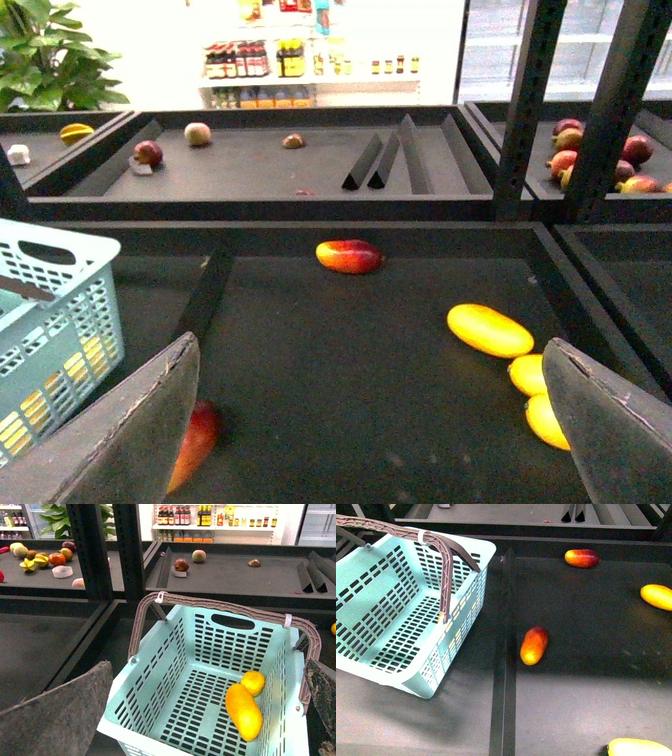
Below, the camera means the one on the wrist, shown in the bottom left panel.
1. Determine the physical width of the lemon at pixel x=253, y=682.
56 millimeters
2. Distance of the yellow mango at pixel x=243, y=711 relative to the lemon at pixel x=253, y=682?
93 millimeters
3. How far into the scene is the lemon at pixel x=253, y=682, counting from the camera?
567 millimeters
